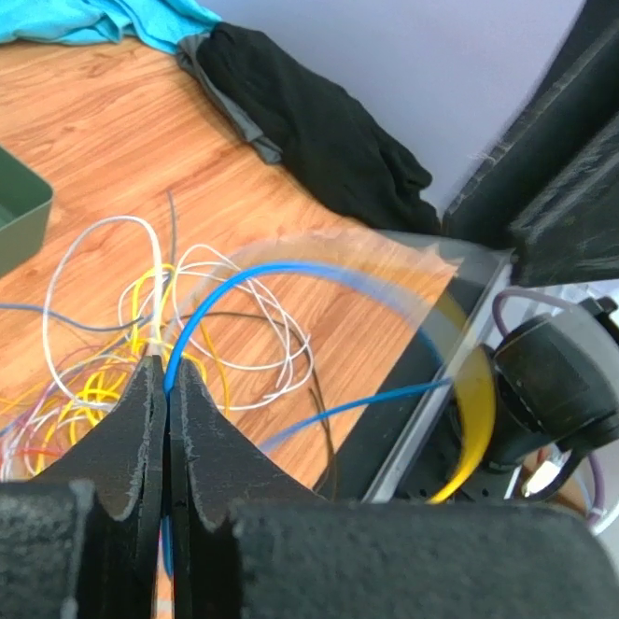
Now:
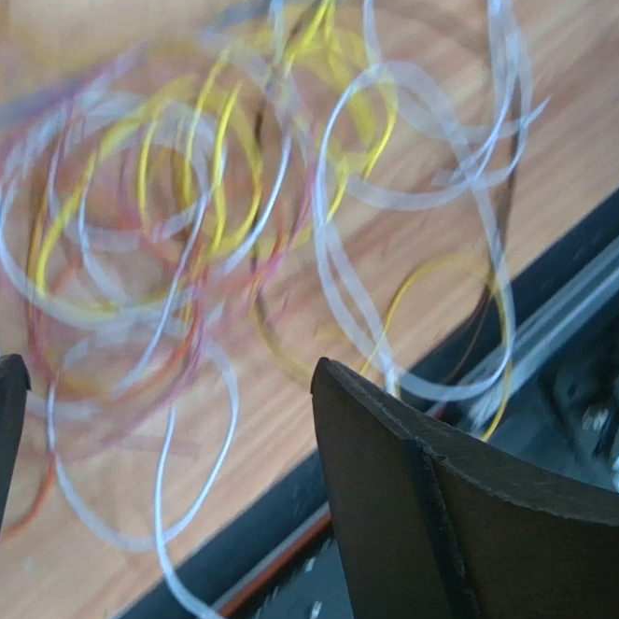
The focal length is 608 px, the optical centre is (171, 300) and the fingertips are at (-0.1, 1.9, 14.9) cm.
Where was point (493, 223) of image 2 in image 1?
[314, 406]
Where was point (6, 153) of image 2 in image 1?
[1, 451]
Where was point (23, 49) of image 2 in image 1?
[1, 403]
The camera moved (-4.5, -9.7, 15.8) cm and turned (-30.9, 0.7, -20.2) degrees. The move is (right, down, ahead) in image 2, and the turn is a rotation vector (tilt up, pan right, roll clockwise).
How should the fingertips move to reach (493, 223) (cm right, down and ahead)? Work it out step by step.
Match in image 1: (314, 406)
Lens distortion: small
With the camera's turn undone = (314, 406) rotated by (30.9, -0.7, 20.2) degrees = (324, 119)
Disparity in x = 324 − 493 = -169 px
Pixels from centre = 324 − 171 = 153 px
Depth = (focal length × move right − pixels from centre × move ahead) ÷ disparity = (608 × (-4.5) − 153 × 15.8) ÷ (-169) = (-2736 − 2417.4) ÷ (-169) = -5153.4 ÷ (-169) = 30.5 cm
Right of the camera ≈ 16.3 cm
Down from the camera ≈ -3.9 cm
Offset = (right, down, depth) − fingertips = (16.3, -3.9, 30.5) − (-0.1, 1.9, 14.9) = (16.4, -5.8, 15.6) cm
Between the fingers? no
